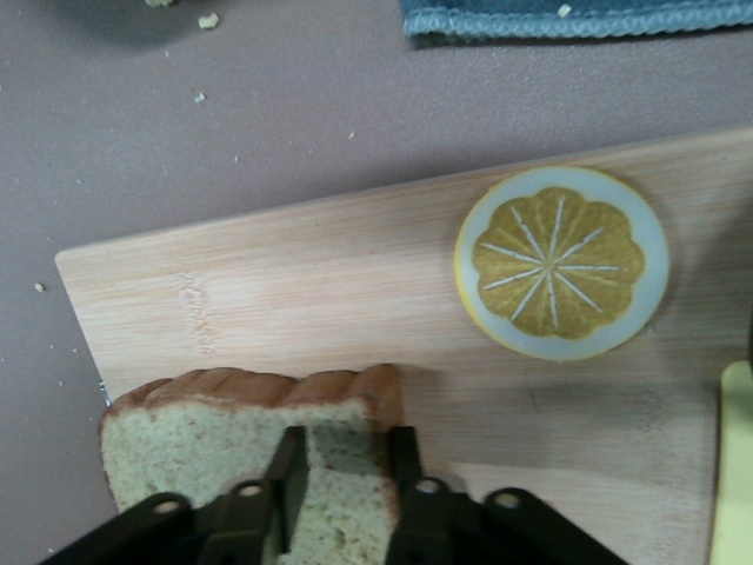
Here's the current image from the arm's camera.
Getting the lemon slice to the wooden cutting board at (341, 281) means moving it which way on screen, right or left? left
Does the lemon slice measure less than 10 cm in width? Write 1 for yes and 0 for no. 1
